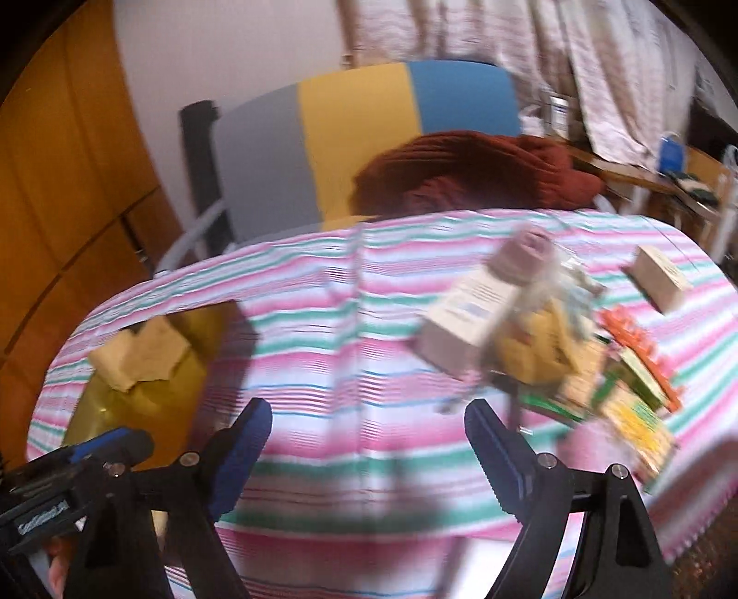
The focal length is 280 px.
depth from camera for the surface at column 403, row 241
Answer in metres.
0.40 m
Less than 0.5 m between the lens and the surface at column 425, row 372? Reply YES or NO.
YES
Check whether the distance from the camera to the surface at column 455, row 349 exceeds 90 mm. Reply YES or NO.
YES
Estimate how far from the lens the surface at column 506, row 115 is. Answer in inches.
28 in
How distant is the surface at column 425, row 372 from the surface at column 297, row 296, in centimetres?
19 cm
